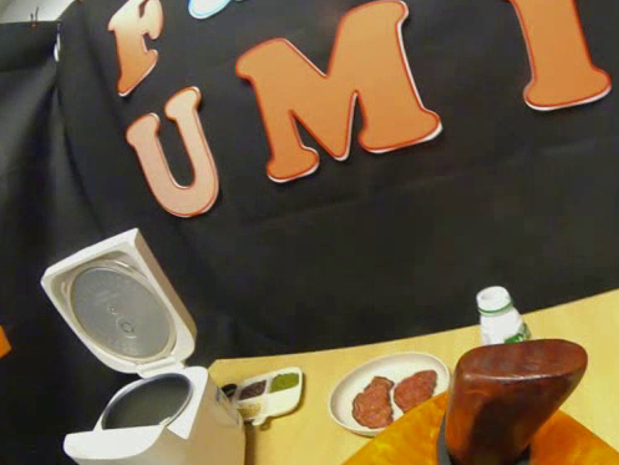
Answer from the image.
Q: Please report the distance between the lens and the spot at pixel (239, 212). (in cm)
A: 90 centimetres
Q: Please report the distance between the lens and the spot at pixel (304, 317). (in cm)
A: 93 centimetres
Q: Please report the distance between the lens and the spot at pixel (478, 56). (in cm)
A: 55 centimetres
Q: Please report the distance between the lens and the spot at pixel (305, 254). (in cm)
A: 86 centimetres
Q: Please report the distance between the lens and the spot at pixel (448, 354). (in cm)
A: 61 centimetres
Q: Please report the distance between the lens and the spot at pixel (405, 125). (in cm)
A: 65 centimetres
